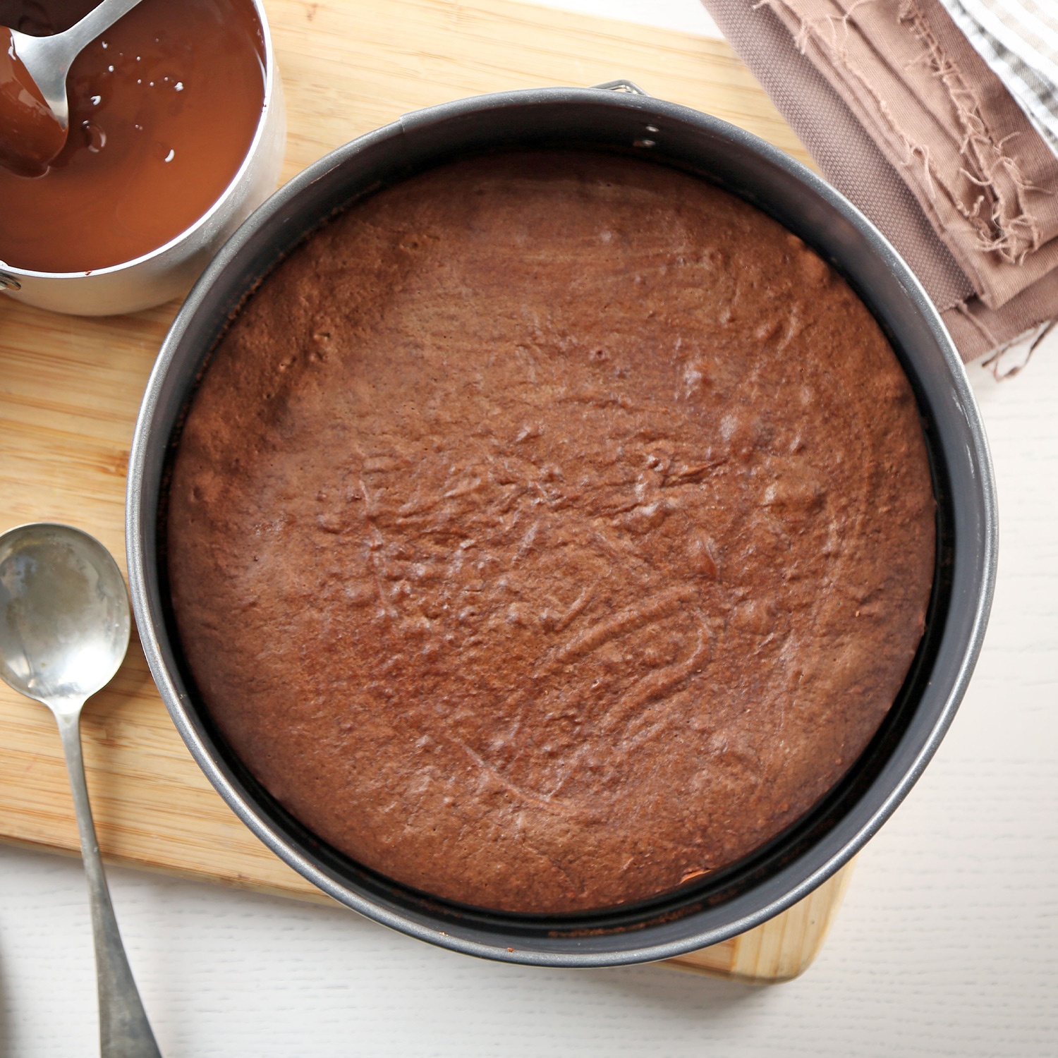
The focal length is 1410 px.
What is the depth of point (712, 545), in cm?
40.8
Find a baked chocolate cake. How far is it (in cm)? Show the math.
Pixel: (548, 532)
Edge pixels: (199, 691), (897, 368)
Span in the image = sqrt((897 - 199)^2 + (691 - 368)^2) = 769 px
True span ≈ 22.3 cm
Distance from the camera = focal length * true span / span in the image = 1410 * 22.3 / 769 = 40.9 cm
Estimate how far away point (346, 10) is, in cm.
42.8
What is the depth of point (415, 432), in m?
0.407
